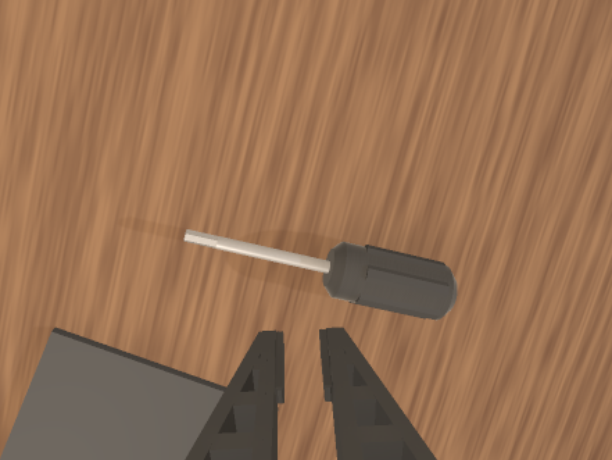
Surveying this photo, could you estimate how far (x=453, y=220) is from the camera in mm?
180

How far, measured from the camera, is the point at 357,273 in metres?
0.161

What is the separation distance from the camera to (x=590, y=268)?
191 mm

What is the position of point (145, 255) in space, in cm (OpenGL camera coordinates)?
(-5.3, -0.8, -17.1)

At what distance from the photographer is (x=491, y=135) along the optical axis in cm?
17.4

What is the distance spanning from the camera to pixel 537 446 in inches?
8.21

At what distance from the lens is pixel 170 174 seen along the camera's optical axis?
165 millimetres

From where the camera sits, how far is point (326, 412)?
0.636 feet

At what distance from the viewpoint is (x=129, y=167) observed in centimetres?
16.3

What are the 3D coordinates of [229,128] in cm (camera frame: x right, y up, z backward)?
(-2.4, 3.2, -16.3)
